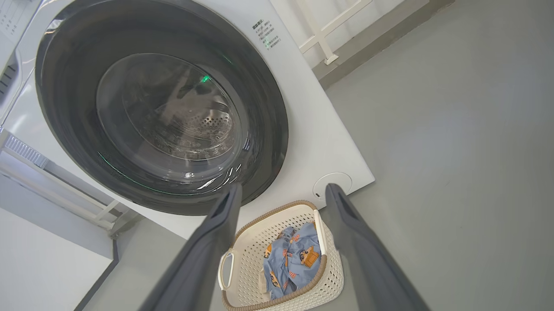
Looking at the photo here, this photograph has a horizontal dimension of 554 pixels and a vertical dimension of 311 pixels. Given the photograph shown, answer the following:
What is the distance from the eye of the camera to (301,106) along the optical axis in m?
0.428

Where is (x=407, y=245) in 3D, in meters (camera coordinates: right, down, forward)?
(0.273, 0.194, 0.435)

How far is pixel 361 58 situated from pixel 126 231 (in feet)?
6.452

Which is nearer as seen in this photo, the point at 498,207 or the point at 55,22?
the point at 55,22

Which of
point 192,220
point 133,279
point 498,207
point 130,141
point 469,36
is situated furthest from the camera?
point 133,279

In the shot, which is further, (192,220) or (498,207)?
(192,220)

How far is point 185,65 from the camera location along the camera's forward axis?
0.379 metres

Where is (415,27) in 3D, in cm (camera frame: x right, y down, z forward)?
(68.7, -61.7, 102.5)

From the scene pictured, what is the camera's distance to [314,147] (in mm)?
488

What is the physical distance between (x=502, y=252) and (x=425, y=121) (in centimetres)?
38.9

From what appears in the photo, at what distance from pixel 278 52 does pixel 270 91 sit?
0.234 ft

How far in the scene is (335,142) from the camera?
0.485m

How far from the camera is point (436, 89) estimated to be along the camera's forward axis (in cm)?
67.5

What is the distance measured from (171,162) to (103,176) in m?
0.144

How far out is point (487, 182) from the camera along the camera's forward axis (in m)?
0.417

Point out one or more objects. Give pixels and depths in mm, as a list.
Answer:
- basket (250, 254): 596 mm

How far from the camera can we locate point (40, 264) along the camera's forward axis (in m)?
1.038

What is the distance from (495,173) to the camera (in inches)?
16.47
